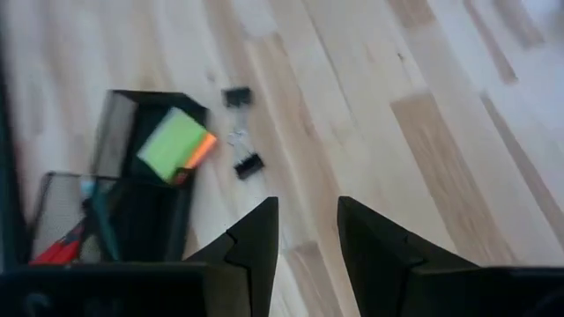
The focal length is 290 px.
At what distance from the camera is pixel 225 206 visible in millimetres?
337

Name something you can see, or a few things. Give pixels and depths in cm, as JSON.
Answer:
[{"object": "teal pen", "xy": [98, 211], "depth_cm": 26.8}]

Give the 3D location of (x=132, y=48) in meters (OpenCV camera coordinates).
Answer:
(-0.212, -0.158, 0.397)

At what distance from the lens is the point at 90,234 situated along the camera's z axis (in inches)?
10.09

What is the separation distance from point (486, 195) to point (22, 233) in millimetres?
563

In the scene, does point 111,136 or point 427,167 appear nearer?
point 427,167

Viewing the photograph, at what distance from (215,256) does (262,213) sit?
1.11 inches

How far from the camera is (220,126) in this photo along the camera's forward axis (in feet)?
1.165

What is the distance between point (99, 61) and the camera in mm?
403

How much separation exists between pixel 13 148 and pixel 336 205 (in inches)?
17.85

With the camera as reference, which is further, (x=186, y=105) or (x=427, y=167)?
(x=186, y=105)

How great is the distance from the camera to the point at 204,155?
35.2 centimetres

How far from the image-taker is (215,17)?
1.260ft

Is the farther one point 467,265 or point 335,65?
point 335,65

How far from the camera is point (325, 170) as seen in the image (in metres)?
0.325

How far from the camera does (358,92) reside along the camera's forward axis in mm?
334

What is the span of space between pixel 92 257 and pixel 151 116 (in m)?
0.183

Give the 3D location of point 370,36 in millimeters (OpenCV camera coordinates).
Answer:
(105, -151, 343)
